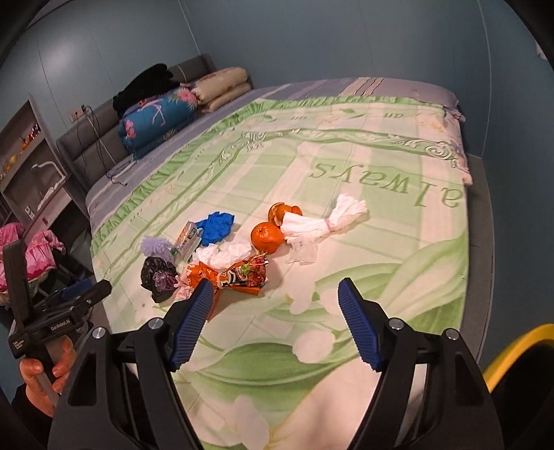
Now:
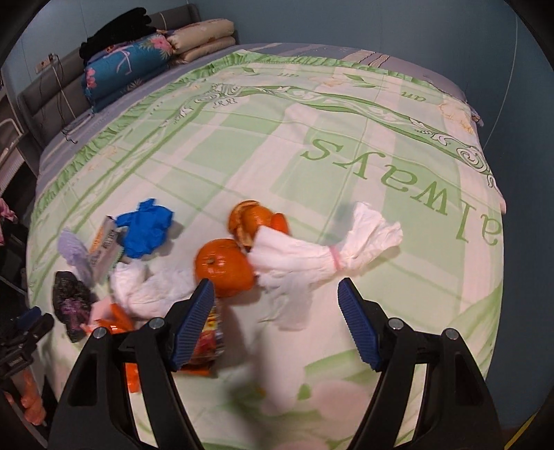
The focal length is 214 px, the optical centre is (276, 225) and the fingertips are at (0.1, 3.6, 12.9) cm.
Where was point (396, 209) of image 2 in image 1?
[369, 196]
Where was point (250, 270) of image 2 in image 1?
[282, 236]
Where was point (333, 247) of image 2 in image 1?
[326, 218]
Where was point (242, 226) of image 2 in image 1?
[276, 217]
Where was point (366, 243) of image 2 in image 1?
[344, 212]
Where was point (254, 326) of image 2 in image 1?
[286, 265]
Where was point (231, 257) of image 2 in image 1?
[271, 228]
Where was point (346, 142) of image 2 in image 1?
[337, 162]
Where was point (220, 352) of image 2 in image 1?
[266, 281]
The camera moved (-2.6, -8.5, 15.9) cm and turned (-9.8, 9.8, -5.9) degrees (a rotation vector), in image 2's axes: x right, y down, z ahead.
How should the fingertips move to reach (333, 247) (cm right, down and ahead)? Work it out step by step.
Same point in image 1: (326, 218)
Lens distortion: small
Without the rotation = (326, 218) rotated by (9.8, -9.8, 5.9) degrees = (291, 185)
Parallax in y = 185 - 247 = -62 px
Pixels from centre = 185 - 225 = -40 px
Depth = (focal length * move down - pixels from centre * move ahead) / parallax = (214 * (-8.5) - (-40) * 15.9) / (-62) = (-1819 - (-636)) / (-62) = -1183 / (-62) = 19.1 cm
Right of the camera: about 5.2 cm
Down from the camera: about 2.1 cm
From the fingertips = (right, down, depth) - fingertips = (5.2, 2.1, 19.1) - (0.1, 3.6, 12.9) = (5.1, -1.5, 6.2) cm
Would the fingertips close on that exact spot? no
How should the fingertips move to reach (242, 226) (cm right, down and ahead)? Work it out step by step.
Same point in image 1: (276, 217)
Lens distortion: small
Without the rotation = (276, 217) rotated by (9.8, -9.8, 5.9) degrees = (241, 177)
Parallax in y = 177 - 226 = -49 px
Pixels from centre = 177 - 225 = -48 px
Depth = (focal length * move down - pixels from centre * move ahead) / parallax = (214 * (-8.5) - (-48) * 15.9) / (-49) = (-1819 - (-763.2)) / (-49) = -1055.8 / (-49) = 21.5 cm
Right of the camera = (x - centre x) * depth / focal length = (242 - 276) * 21.5 / 214 = -3.4 cm
Down from the camera = (y - centre y) * depth / focal length = (226 - 225) * 21.5 / 214 = 0.1 cm
From the fingertips = (right, down, depth) - fingertips = (-3.4, 0.1, 21.5) - (0.1, 3.6, 12.9) = (-3.5, -3.5, 8.6) cm
Would the fingertips close on that exact spot? no
